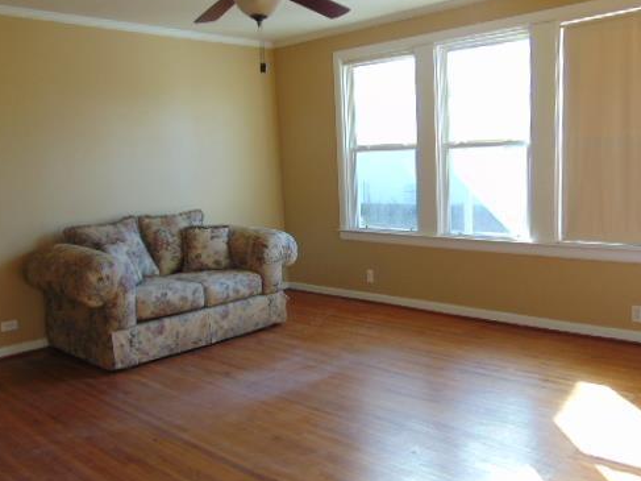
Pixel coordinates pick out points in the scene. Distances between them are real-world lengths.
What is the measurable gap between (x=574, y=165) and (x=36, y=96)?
4.08 m

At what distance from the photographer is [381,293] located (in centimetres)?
596

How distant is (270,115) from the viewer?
659cm

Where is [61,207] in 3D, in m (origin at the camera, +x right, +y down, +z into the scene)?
(-2.07, -0.26, 5.05)

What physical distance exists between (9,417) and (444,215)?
357 cm

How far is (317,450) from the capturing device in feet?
9.92

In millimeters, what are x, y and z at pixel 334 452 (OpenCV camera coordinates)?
(70, 1016, 2987)

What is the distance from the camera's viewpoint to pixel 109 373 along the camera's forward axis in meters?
4.28

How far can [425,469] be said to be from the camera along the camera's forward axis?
2.77m

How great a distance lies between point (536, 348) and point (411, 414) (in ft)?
4.68

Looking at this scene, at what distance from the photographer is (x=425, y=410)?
11.2 feet

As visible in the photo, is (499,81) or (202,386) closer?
(202,386)

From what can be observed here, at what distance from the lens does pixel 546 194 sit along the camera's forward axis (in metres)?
4.67

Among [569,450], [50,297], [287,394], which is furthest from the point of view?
[50,297]

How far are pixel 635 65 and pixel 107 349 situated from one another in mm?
3994

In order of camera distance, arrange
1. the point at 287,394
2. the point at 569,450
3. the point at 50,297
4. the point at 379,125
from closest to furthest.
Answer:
1. the point at 569,450
2. the point at 287,394
3. the point at 50,297
4. the point at 379,125

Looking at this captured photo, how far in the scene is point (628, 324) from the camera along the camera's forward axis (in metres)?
4.37

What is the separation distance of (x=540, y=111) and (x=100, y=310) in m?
3.44

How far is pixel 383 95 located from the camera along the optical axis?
5.74 meters

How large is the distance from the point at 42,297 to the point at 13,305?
22 centimetres

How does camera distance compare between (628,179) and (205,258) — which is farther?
(205,258)

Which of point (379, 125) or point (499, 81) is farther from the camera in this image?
point (379, 125)

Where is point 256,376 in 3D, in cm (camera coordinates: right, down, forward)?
(-42, 89, 411)
